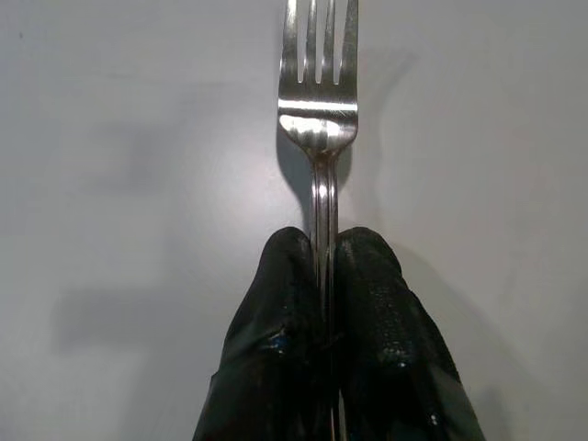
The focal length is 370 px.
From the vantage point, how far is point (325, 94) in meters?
0.113

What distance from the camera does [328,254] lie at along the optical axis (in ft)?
0.309

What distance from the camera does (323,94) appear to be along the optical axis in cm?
11.3

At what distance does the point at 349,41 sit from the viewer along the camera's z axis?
0.116m
